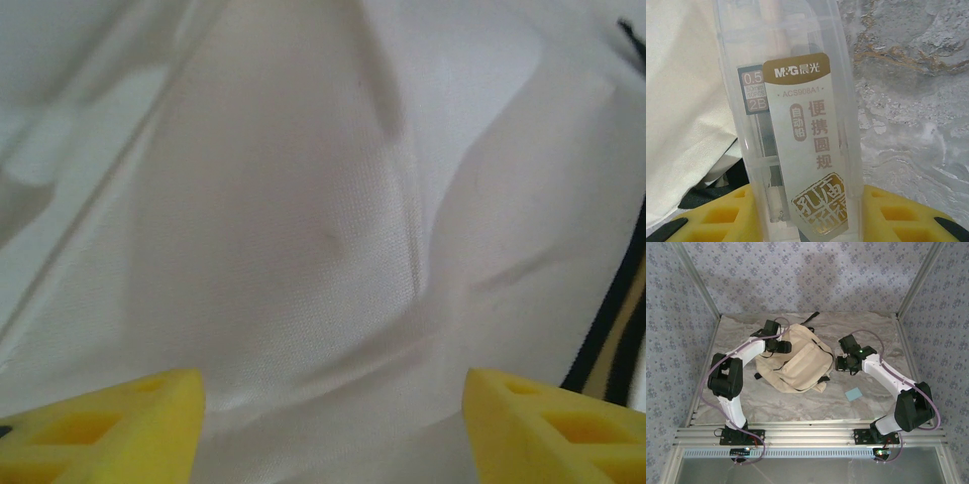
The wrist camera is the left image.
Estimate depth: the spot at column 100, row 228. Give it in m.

0.148

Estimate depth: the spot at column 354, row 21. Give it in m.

0.134

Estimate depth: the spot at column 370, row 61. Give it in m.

0.137

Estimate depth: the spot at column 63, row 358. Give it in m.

0.144

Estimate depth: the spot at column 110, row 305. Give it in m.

0.147

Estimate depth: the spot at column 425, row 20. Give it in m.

0.138

